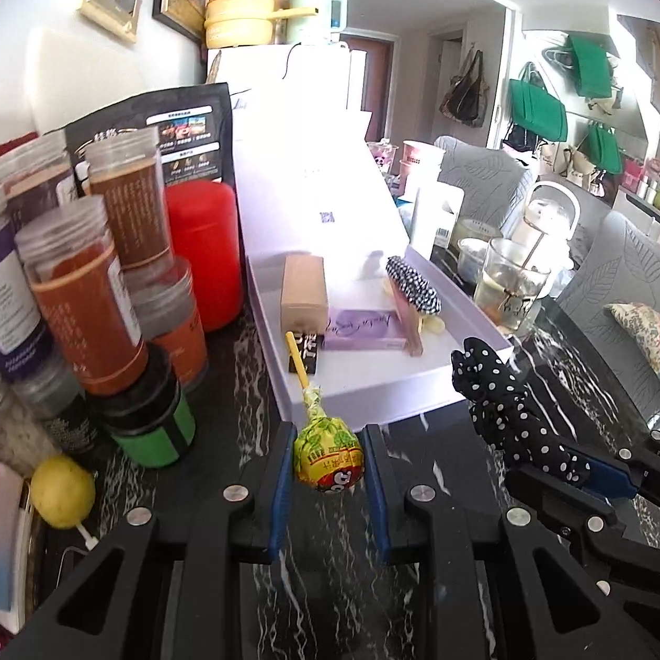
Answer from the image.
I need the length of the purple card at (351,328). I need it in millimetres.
84
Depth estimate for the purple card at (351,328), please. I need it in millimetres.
335
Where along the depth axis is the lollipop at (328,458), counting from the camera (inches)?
4.0
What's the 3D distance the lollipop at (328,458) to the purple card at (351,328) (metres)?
0.242
